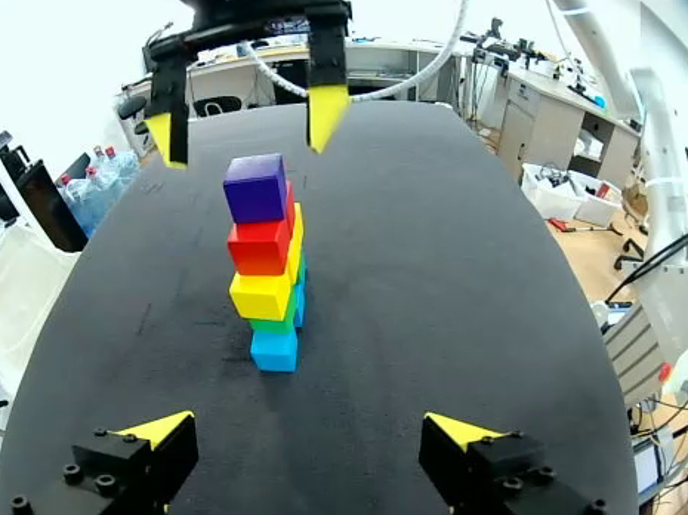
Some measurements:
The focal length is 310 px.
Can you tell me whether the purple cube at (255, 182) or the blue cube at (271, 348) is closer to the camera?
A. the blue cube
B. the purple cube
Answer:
B
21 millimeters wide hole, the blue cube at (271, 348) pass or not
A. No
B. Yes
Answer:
A
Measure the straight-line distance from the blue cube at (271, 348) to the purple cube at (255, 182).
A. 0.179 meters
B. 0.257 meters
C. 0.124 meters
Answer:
C
